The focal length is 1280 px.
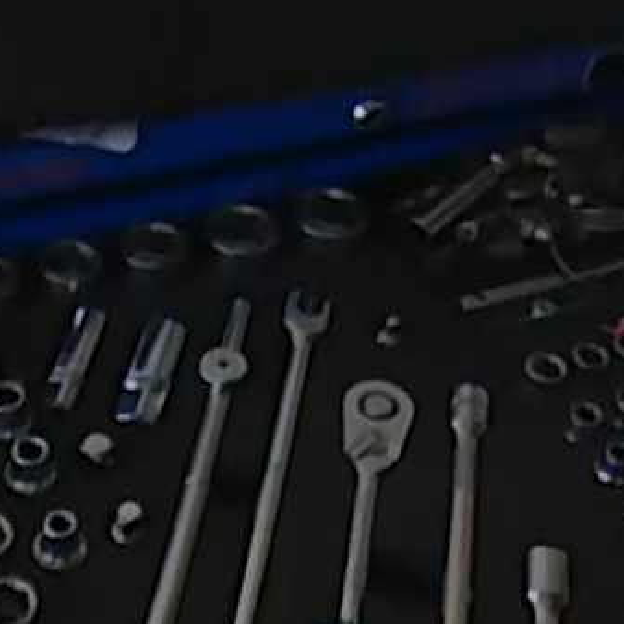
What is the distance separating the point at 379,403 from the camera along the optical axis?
604 millimetres

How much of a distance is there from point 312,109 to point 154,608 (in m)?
0.301

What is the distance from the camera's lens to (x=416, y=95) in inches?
28.76

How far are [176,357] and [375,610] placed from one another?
6.28 inches

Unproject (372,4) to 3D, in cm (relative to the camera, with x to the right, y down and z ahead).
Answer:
(5.1, -26.3, 109.9)

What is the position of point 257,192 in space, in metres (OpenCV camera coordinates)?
(-0.029, -0.064, 0.685)

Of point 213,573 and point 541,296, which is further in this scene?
point 541,296

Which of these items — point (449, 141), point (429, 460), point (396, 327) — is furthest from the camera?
point (449, 141)

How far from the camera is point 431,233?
70.6 cm

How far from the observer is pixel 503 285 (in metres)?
0.684

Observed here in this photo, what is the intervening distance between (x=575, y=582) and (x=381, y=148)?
10.76 inches

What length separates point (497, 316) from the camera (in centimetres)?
66.6

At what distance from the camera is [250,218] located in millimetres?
675

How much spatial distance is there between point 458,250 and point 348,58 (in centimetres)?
53.2

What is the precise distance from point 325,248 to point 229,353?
9.4 centimetres

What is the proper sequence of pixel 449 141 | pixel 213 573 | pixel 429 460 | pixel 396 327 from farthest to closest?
1. pixel 449 141
2. pixel 396 327
3. pixel 429 460
4. pixel 213 573

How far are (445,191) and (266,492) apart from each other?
239 millimetres

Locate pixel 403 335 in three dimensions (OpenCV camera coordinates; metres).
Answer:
(0.045, 0.011, 0.642)

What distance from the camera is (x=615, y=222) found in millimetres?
713

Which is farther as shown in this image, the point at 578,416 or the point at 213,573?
the point at 578,416

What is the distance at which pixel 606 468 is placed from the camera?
1.937 feet

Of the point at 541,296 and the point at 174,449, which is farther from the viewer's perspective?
the point at 541,296

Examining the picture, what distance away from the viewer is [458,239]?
70.8 cm
